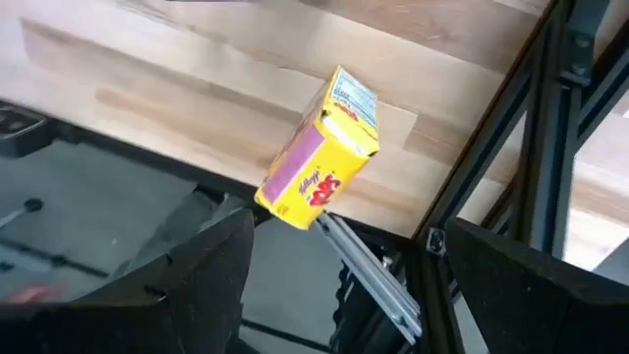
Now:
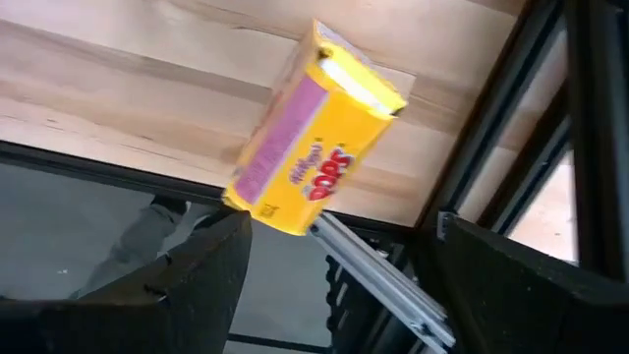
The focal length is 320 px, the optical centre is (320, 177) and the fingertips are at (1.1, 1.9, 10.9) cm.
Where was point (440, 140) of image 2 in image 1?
[437, 168]
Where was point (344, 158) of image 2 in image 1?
[334, 181]
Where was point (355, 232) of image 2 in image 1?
[358, 235]
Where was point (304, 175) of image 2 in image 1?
[307, 188]
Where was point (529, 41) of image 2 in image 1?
[511, 97]
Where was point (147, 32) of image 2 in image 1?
[215, 66]
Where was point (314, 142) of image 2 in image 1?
[314, 168]
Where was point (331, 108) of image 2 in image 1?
[326, 149]
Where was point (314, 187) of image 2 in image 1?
[313, 197]
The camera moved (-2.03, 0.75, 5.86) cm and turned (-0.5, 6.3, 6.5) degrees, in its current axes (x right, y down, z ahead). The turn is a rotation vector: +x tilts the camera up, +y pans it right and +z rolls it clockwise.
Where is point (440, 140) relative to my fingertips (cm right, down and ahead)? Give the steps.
In image 1: (437, 168)
Lens distortion: small
Corrected for the turn = (437, 168) rotated by (0.5, -6.3, -6.5) degrees = (397, 155)
Shift in x = 397 - 440 = -43 px
Pixels from centre = 397 - 320 = 77 px
Depth = (focal length * move right - pixels from centre * move ahead) / shift = (320 * (-2.03) - 77 * 5.86) / (-43) = (-649.6 - 451.22) / (-43) = -1100.82 / (-43) = 25.6 cm
Right of the camera = (x - centre x) * depth / focal length = (440 - 320) * 25.6 / 320 = 9.6 cm
Down from the camera = (y - centre y) * depth / focal length = (140 - 177) * 25.6 / 320 = -3.0 cm
From the fingertips = (right, down, depth) - fingertips = (9.6, -3.0, 25.6) - (1.1, 1.9, 10.9) = (8.5, -4.9, 14.7) cm
Between the fingers? no
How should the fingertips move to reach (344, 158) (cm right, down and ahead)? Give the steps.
In image 1: (334, 181)
Lens distortion: small
Corrected for the turn = (334, 181) rotated by (0.5, -6.3, -6.5) degrees = (299, 179)
Shift in x = 299 - 344 = -45 px
Pixels from centre = 299 - 320 = -21 px
Depth = (focal length * move right - pixels from centre * move ahead) / shift = (320 * (-2.03) - (-21) * 5.86) / (-45) = (-649.6 - (-123.06)) / (-45) = -526.54 / (-45) = 11.7 cm
Right of the camera = (x - centre x) * depth / focal length = (344 - 320) * 11.7 / 320 = 0.9 cm
Down from the camera = (y - centre y) * depth / focal length = (158 - 177) * 11.7 / 320 = -0.7 cm
From the fingertips = (right, down, depth) - fingertips = (0.9, -0.7, 11.7) - (1.1, 1.9, 10.9) = (-0.2, -2.6, 0.8) cm
Between the fingers? no
